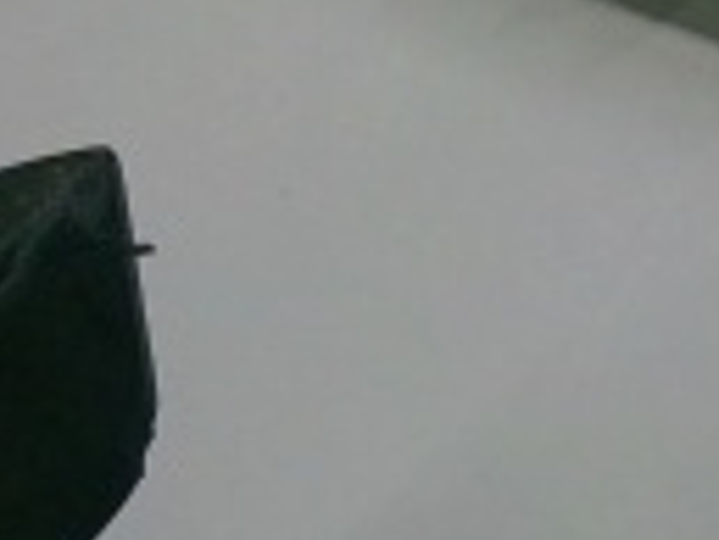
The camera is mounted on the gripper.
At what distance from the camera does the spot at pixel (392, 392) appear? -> 19.8 centimetres
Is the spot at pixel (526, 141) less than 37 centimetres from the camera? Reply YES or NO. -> YES
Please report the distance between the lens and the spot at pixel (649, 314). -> 19.2 centimetres
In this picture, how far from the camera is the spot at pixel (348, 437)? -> 19.4 centimetres
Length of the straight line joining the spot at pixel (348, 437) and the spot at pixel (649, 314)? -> 5.1 centimetres
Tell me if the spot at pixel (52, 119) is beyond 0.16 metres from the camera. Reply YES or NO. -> YES
